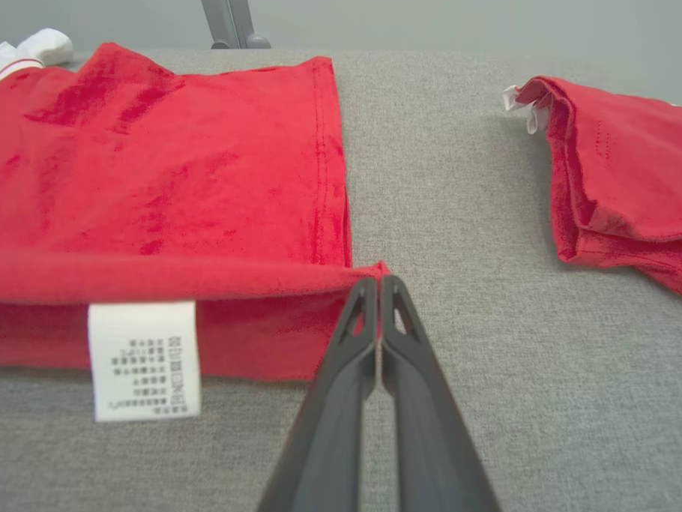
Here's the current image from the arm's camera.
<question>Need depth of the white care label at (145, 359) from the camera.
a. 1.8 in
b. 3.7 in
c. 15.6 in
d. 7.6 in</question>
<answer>b</answer>
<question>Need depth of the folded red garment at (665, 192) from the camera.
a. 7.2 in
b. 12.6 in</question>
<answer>a</answer>
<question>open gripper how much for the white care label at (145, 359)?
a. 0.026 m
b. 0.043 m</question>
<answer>a</answer>
